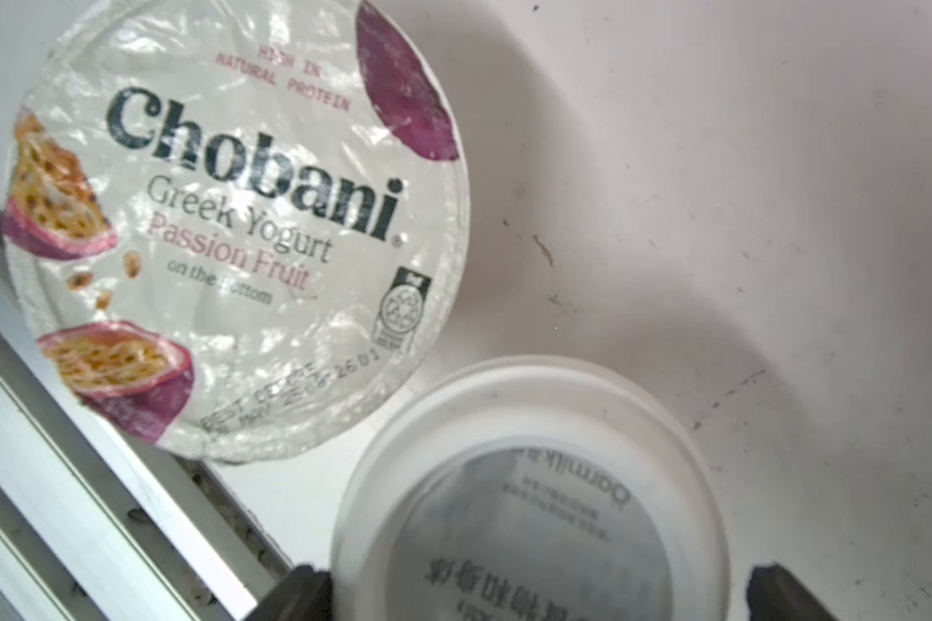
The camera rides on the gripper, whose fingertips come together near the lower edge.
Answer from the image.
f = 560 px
the Chobani cup at pixel 236,215 left-right relation to gripper - Left.
gripper advance to level with the Chobani cup at pixel 236,215 - 4.5 centimeters.
